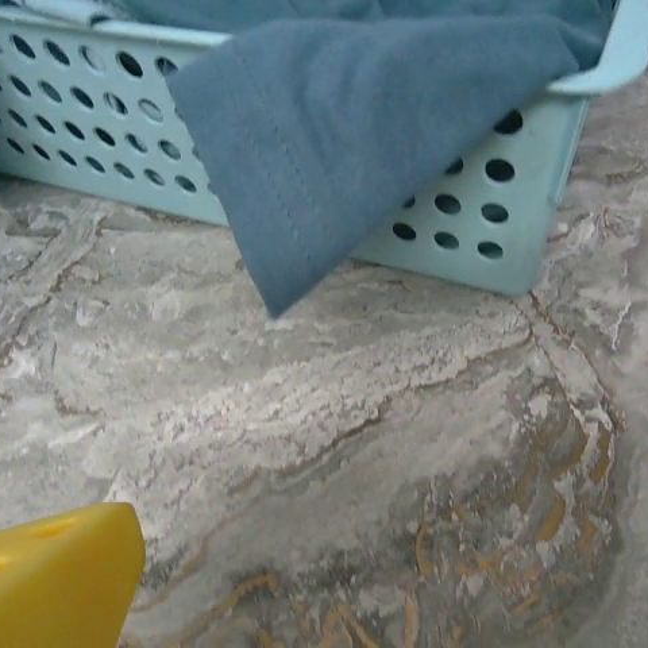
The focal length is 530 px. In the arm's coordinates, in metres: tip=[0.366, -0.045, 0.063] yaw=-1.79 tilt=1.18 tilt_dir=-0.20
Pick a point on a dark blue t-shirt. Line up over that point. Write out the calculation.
Dark blue t-shirt: at (355, 122)
Going straight down, the gripper lands at: (410, 598)
Offset right in the picture ~ -0.008 m
Offset up in the picture ~ 0.072 m
Picture right, in the arm's axes = (cos(yaw), sin(yaw)) = (cos(-1.79), sin(-1.79)) = (-0.217, -0.976)
Picture up, in the arm's axes = (-sin(yaw), cos(yaw)) = (0.976, -0.217)
Move = offset right * picture right + offset up * picture up = -0.008 * (-0.217, -0.976) + 0.072 * (0.976, -0.217) = (0.072, -0.008) m
Target = tip + move = (0.366, -0.045) + (0.072, -0.008) = (0.438, -0.053) m
Length of the move = sqrt(0.072**2 + (-0.008)**2) = 0.072 m
Lined up already (within 0.02 m)? 0.072 >= 0.02, so no
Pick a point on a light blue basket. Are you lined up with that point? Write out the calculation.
Light blue basket: at (502, 218)
Going straight down, the gripper lands at: (410, 598)
Offset right in the picture ~ 0.033 m
Offset up in the picture ~ 0.097 m
Picture right, in the arm's axes = (cos(yaw), sin(yaw)) = (cos(-1.79), sin(-1.79)) = (-0.217, -0.976)
Picture up, in the arm's axes = (-sin(yaw), cos(yaw)) = (0.976, -0.217)
Move = offset right * picture right + offset up * picture up = 0.033 * (-0.217, -0.976) + 0.097 * (0.976, -0.217) = (0.088, -0.053) m
Target = tip + move = (0.366, -0.045) + (0.088, -0.053) = (0.454, -0.098) m
Length of the move = sqrt(0.088**2 + (-0.053)**2) = 0.103 m
Lined up (within 0.02 m)? 0.103 >= 0.02, so no
